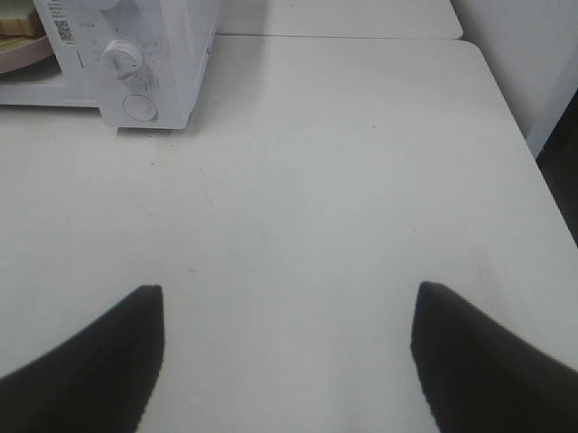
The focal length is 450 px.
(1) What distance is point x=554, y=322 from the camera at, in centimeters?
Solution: 38.2 cm
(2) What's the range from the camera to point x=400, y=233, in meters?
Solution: 0.444 m
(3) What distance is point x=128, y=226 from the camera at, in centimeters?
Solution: 44.6 cm
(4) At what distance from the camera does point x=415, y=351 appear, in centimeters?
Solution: 11.9 cm
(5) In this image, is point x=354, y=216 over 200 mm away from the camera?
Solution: Yes
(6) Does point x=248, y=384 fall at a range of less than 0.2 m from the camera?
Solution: No
